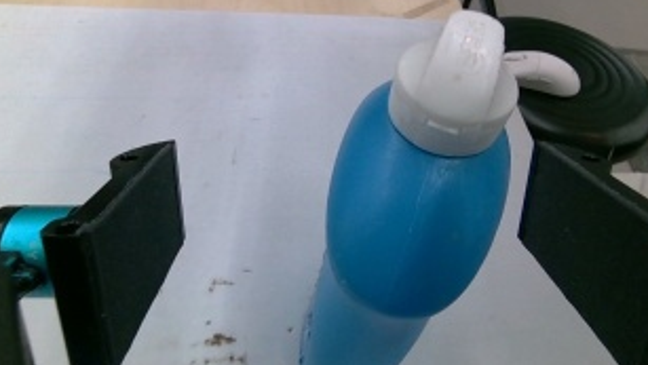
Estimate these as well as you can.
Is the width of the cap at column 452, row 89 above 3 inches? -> no
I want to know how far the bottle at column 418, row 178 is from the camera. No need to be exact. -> Roughly 0.12 metres from the viewpoint.
